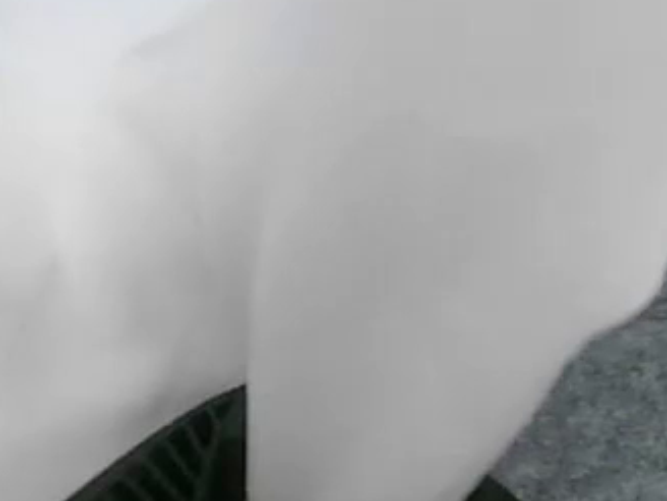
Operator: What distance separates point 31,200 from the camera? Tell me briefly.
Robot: Depth: 13.6 centimeters.
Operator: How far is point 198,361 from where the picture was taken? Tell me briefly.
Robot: Somewhere near 14.1 centimeters.
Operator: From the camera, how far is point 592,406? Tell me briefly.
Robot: 17.4 centimeters, roughly.
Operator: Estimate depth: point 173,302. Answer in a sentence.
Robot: That's 13.9 centimeters.
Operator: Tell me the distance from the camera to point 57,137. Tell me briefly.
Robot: Close to 13.6 centimeters.
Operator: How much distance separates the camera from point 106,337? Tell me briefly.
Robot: 13.8 centimeters, roughly.
